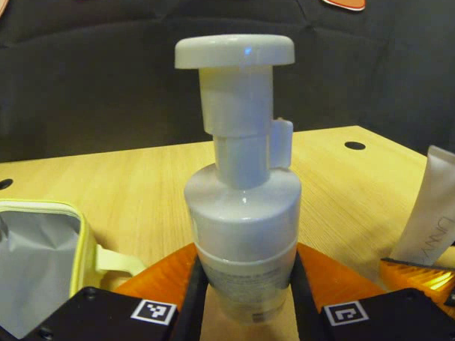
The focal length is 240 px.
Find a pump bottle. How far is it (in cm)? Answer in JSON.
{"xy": [242, 222], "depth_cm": 8.1}
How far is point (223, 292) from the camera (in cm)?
10.6
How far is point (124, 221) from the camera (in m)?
0.286
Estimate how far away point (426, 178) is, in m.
0.137
